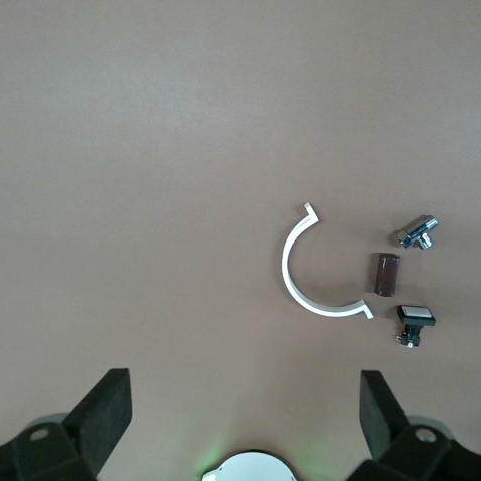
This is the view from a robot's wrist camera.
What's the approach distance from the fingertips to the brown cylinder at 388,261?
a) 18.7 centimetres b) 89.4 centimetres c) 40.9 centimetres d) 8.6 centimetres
c) 40.9 centimetres
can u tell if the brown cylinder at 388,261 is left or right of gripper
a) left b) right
b) right
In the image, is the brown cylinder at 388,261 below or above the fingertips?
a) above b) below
a) above
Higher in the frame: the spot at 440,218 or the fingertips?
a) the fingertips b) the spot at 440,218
b) the spot at 440,218
